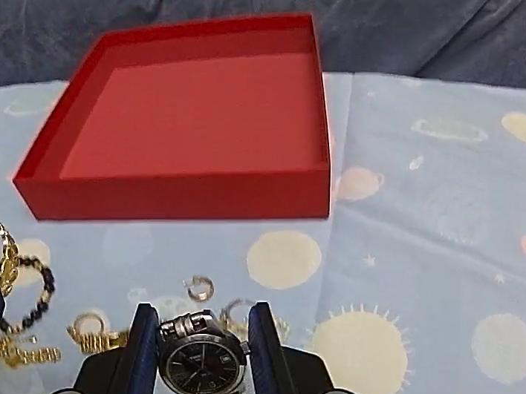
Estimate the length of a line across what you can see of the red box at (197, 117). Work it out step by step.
Physical size ≈ 25.5 cm
Edges: (45, 121), (326, 115)
Size in pixels = √((326 - 45)² + (121 - 115)²) = 281 px
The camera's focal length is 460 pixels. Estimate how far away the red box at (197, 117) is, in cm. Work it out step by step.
Depth = focal length · physical size / size in pixels = 460 · 25.5 / 281 = 41.7 cm
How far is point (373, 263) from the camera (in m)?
0.29
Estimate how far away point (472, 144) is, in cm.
33.9
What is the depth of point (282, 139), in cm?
38.7
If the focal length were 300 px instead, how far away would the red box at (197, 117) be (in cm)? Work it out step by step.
Depth = focal length · physical size / size in pixels = 300 · 25.5 / 281 = 27.2 cm
